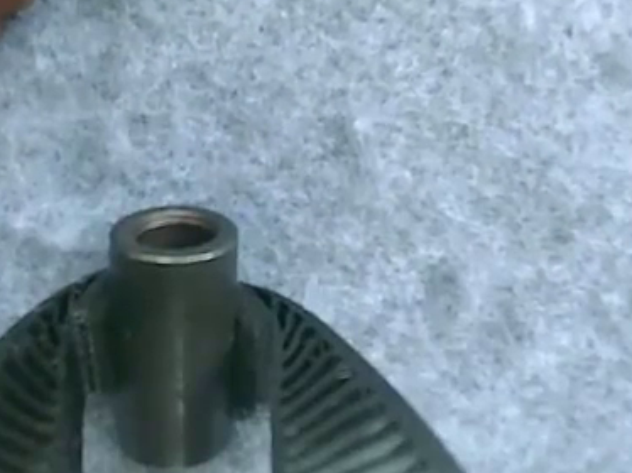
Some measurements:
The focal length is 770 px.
Would you mind estimating how wide the sleeve is?
a: 4.6 centimetres b: 2.2 centimetres
=> b: 2.2 centimetres
What's the distance from my viewpoint to the sleeve?
a: 6.8 centimetres b: 10.5 centimetres c: 16.2 centimetres d: 25.0 centimetres
=> b: 10.5 centimetres
How long is the sleeve, as best you can tell?
a: 7.3 centimetres b: 3.7 centimetres
=> b: 3.7 centimetres
